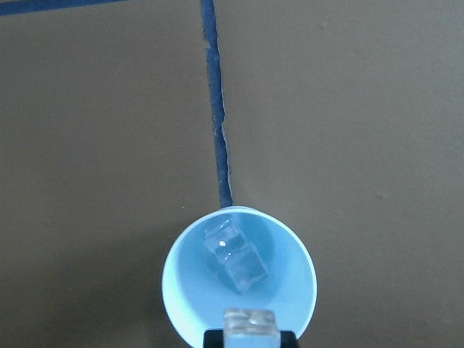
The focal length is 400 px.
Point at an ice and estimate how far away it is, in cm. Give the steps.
Location: (240, 261)
Edges: (215, 226), (256, 282)
Apparent size = √((256 - 215)² + (282 - 226)²) = 69 px
Actual size ≈ 4.7 cm
Depth = focal length × actual size / apparent size = 400 × 4.7 / 69 = 27.2 cm
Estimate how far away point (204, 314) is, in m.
0.235
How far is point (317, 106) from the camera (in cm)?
28.0
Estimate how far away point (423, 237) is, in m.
0.274
